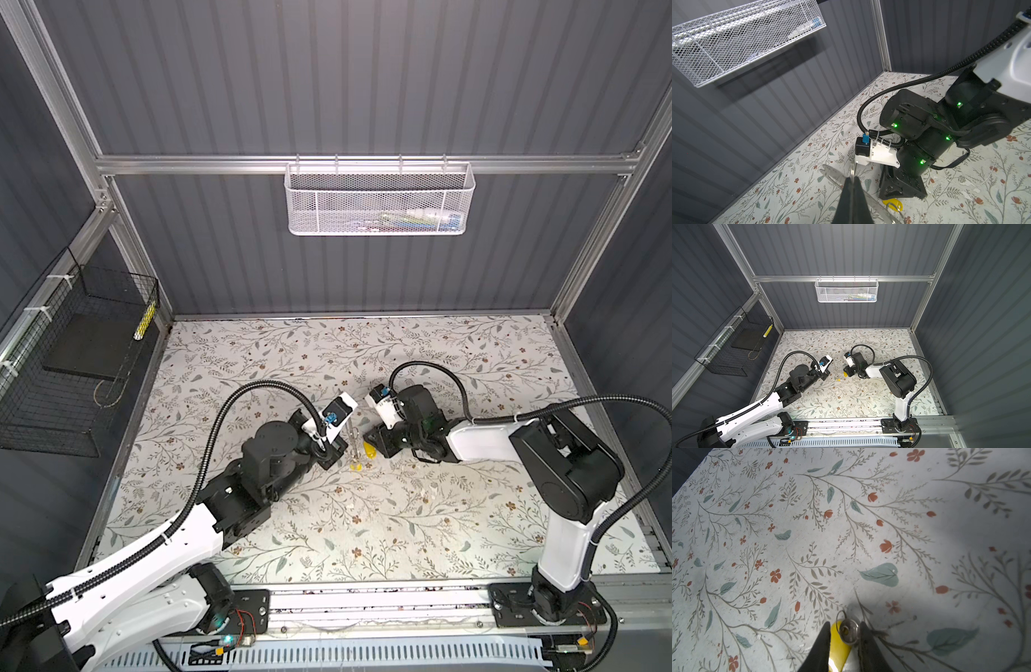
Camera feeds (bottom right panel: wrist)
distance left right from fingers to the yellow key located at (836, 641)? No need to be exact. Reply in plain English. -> For the yellow key located at (836, 641): 5 mm to the left.
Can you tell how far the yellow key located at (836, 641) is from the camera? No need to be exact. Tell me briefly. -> 104 mm, roughly.
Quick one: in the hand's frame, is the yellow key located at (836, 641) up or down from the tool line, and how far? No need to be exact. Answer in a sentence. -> Move 18 mm down.
